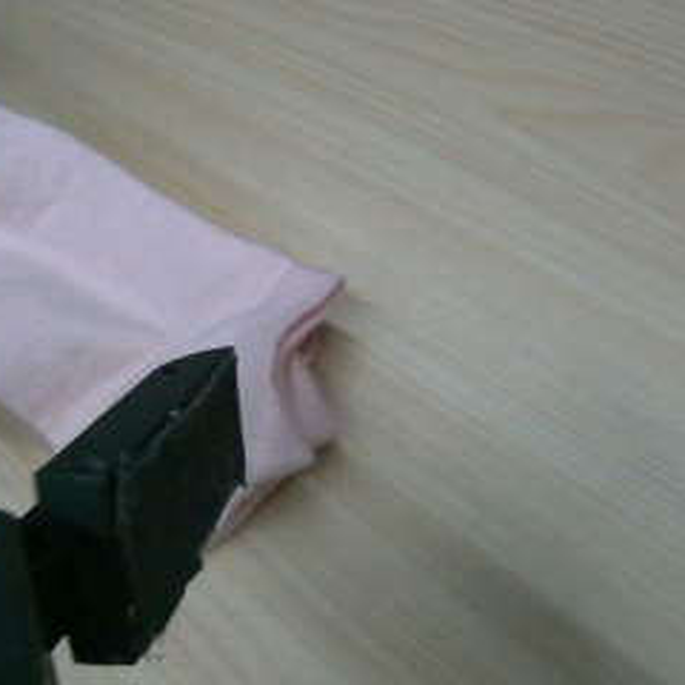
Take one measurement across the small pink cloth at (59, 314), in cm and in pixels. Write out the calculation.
Actual size ≈ 7.8 cm
Edge pixels: (11, 407), (131, 177)
Apparent size = √((131 − 11)² + (407 − 177)²) = 259 px
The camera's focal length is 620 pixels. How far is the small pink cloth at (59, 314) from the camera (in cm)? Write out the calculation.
Depth = focal length × actual size / apparent size = 620 × 7.8 / 259 = 18.7 cm
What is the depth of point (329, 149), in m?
0.23
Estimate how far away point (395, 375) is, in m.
0.18
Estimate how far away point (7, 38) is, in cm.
28.0
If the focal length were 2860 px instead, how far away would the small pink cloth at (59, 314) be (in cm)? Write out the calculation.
Depth = focal length × actual size / apparent size = 2860 × 7.8 / 259 = 86.1 cm
